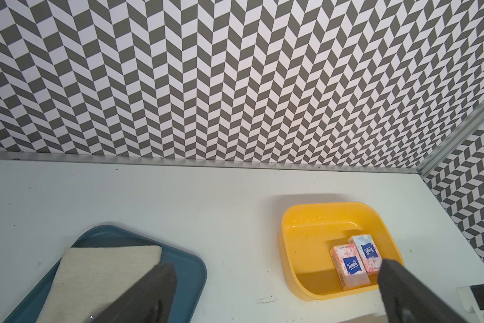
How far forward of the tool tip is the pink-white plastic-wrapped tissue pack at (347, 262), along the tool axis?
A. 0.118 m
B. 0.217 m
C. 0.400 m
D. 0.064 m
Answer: B
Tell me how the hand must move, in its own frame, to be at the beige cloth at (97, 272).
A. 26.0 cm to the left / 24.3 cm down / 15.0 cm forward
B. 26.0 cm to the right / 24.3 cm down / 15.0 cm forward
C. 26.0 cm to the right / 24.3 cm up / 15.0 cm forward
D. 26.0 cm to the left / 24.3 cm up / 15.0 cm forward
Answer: A
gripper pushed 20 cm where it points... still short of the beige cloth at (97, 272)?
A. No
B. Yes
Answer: A
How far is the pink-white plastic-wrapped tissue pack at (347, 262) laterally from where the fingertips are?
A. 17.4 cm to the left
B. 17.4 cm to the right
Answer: B
